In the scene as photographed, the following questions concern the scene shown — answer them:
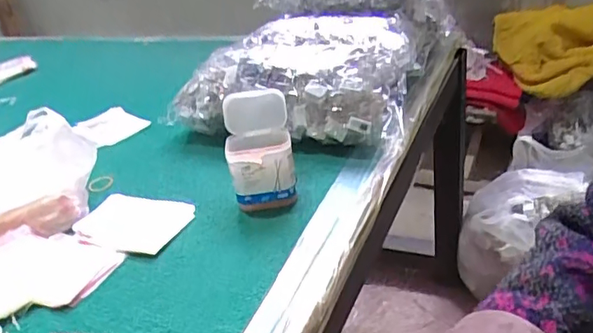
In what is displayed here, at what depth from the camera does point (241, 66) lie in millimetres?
661

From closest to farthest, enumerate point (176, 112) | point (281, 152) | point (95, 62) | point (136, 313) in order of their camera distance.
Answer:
point (136, 313)
point (281, 152)
point (176, 112)
point (95, 62)

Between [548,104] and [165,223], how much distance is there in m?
1.131

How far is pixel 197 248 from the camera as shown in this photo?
50.1 centimetres

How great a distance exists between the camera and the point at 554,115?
4.423 ft

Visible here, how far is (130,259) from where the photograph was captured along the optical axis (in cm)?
49.5

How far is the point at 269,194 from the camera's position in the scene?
0.535m

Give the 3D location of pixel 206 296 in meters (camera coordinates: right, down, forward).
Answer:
(-0.076, 0.109, 0.441)

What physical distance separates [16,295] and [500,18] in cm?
121.5

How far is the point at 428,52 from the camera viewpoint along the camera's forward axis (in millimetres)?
796

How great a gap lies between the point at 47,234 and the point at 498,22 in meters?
1.137

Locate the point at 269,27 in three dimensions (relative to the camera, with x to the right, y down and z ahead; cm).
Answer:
(-4.1, -20.8, 78.8)

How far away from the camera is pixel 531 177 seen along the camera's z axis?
38.69 inches

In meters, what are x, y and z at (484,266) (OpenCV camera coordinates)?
(0.350, 0.187, 0.981)

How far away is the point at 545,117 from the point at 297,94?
96.4cm

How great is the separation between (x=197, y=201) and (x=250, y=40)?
12.65 inches

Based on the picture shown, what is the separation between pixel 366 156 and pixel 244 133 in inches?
5.72

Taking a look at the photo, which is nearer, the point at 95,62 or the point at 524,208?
the point at 524,208

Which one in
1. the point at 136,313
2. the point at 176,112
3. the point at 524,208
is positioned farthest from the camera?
the point at 524,208

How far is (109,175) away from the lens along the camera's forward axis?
645 millimetres

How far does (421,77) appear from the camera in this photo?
739mm

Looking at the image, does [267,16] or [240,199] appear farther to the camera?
[267,16]

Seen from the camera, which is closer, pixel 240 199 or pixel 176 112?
pixel 240 199
